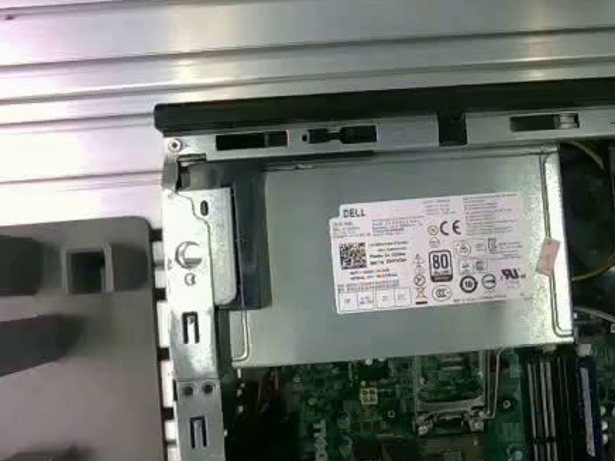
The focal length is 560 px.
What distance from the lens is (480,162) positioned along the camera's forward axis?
0.219m

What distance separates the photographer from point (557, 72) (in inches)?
15.04

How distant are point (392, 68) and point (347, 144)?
0.644ft

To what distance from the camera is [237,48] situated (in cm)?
39.3

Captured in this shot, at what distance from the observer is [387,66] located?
15.25 inches

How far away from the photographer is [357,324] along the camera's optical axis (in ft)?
0.713

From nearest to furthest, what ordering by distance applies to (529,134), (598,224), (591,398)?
1. (529,134)
2. (591,398)
3. (598,224)

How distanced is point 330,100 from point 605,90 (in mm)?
105

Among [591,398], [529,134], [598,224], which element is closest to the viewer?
[529,134]

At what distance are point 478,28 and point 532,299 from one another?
9.54 inches

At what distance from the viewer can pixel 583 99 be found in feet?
0.683

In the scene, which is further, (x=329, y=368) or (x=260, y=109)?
(x=329, y=368)

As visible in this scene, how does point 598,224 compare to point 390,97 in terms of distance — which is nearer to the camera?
point 390,97

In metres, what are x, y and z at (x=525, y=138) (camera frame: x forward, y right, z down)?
(0.211, 0.084, -0.035)

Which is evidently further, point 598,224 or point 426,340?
point 598,224

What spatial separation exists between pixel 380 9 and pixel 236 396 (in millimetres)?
289

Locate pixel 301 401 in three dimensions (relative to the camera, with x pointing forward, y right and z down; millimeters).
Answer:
(353, -4, 108)

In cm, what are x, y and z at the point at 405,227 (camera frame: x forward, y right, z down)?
(21.9, 3.9, -0.1)

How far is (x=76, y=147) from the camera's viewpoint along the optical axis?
0.392 m

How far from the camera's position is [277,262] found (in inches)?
8.64

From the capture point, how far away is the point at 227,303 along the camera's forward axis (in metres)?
0.209

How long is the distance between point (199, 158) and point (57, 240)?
210 millimetres

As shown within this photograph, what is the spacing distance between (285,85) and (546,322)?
0.247 meters
